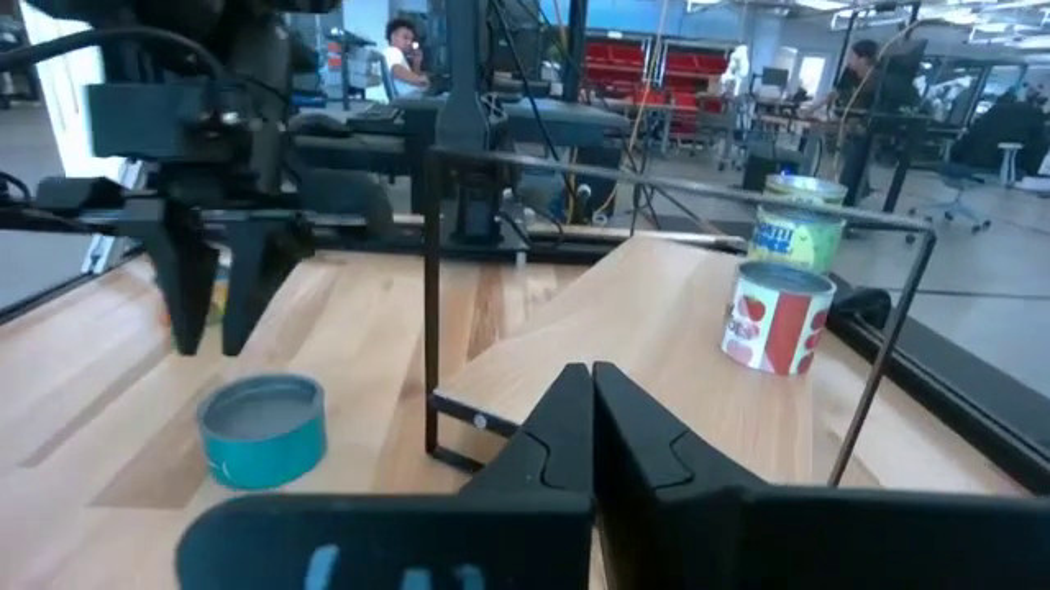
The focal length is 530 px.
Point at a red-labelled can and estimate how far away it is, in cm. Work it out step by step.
Pixel: (781, 294)
Edge pixels: (731, 306), (823, 329)
Size in pixels = sqrt((823 - 731)^2 + (329 - 306)^2) = 95 px
Real size: about 5.9 cm
Distance = focal length * real size / size in pixels = 530 * 5.9 / 95 = 32.9 cm
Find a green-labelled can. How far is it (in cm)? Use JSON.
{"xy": [796, 238], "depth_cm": 39.5}
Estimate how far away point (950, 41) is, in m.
3.705
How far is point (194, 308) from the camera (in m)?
0.298
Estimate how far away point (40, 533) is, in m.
0.246
